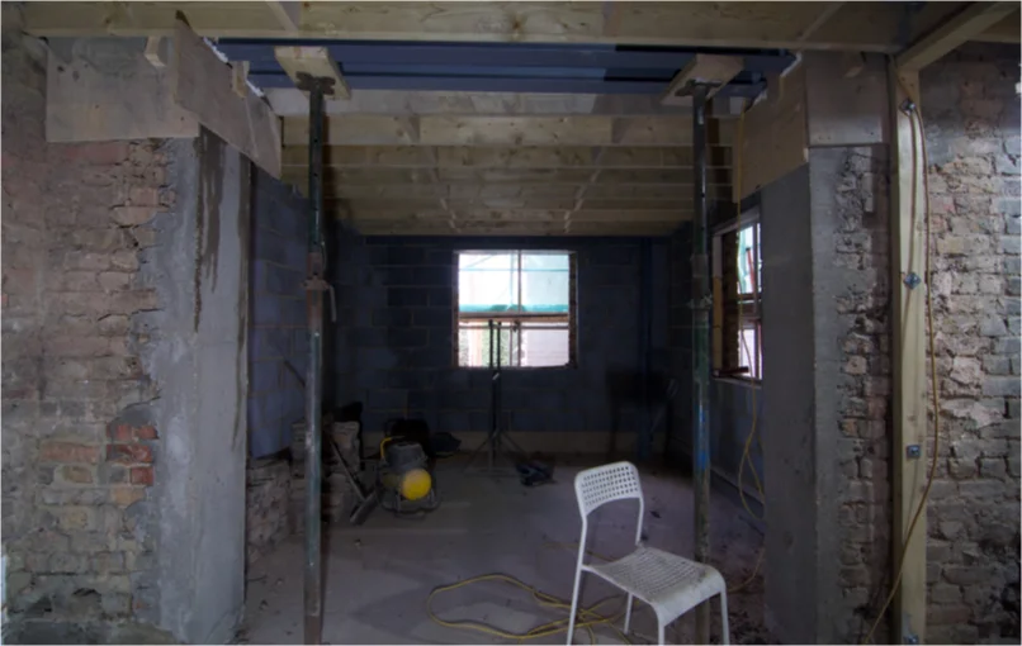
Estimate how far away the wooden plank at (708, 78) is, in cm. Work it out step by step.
Opposite edges: (661, 102), (743, 59)
Real span ≈ 35.3 cm
Span in the image = √((743 − 661)² + (102 − 59)²) = 93 px
Focal length ≈ 510 px
Depth = focal length × real span ÷ span in the image = 510 × 35.3 ÷ 93 = 193.6 cm
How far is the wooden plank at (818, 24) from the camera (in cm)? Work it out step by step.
Opposite edges: (798, 41), (838, 1)
Real span ≈ 19.3 cm
Span in the image = √((838 − 798)² + (41 − 1)²) = 57 px
Depth = focal length × real span ÷ span in the image = 510 × 19.3 ÷ 57 = 172.7 cm
